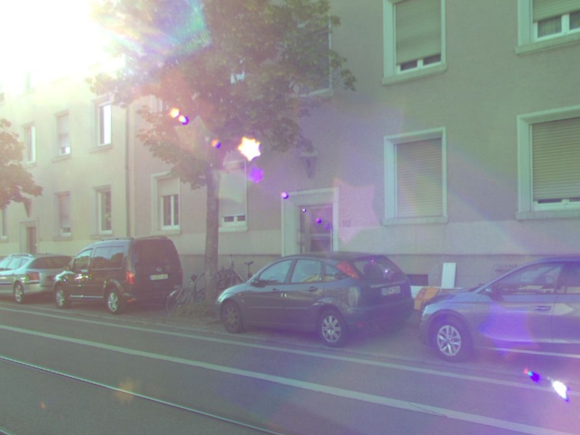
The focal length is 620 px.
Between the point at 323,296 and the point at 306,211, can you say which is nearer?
the point at 323,296

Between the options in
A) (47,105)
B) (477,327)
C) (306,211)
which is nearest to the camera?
(477,327)

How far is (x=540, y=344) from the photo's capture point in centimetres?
739

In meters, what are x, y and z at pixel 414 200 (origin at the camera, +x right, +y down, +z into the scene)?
(2.78, -0.38, 13.66)

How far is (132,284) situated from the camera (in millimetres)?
15311

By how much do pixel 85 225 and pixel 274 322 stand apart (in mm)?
15652

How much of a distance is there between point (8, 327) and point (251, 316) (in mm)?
5813

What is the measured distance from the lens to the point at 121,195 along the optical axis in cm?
2271

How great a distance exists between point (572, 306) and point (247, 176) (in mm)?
11646

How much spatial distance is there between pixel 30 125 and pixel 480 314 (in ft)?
82.6

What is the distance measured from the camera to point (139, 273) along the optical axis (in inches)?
606

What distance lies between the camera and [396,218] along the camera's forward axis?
13969 mm

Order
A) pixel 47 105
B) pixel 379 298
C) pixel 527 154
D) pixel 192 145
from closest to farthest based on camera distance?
pixel 379 298 → pixel 527 154 → pixel 192 145 → pixel 47 105

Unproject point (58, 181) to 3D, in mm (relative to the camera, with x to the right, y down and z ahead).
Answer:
(-9348, -1419, 26478)

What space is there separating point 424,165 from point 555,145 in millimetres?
2992

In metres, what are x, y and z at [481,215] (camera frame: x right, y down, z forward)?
(3.85, -0.05, 12.24)

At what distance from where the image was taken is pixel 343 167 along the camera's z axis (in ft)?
49.2

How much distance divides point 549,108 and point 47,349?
957 cm

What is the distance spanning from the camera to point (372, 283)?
9.79 meters

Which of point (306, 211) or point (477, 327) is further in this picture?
point (306, 211)

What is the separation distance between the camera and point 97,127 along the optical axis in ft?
80.6

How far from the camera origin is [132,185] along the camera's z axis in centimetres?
2211

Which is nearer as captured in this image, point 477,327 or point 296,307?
point 477,327
